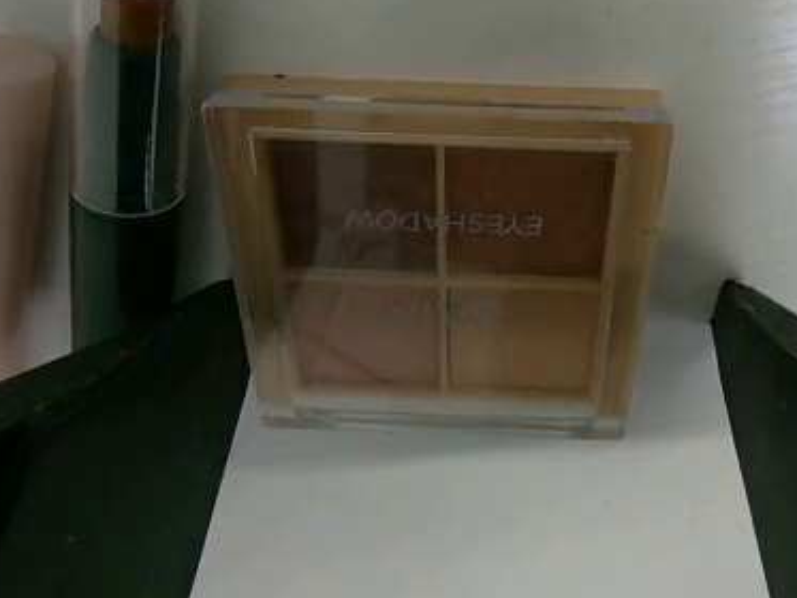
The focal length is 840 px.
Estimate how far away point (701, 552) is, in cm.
19.0
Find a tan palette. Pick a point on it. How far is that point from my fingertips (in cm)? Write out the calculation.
Where the fingertips would meet: pixel (482, 297), depth ≈ 14.9 cm
Tan palette: pixel (443, 244), depth ≈ 13.5 cm
Ahead = object depth - fingertip depth = 13.5 - 14.9 = -1.4 cm
Right of the fingertips ≈ -0.6 cm
Down from the fingertips ≈ -1.0 cm
Straight-line distance = √(ahead² + right² + down²) = √((-1.4)² + (-0.6)² + (-1.0)²) = 1.8 cm
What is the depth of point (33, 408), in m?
0.087
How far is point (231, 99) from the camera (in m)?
0.122
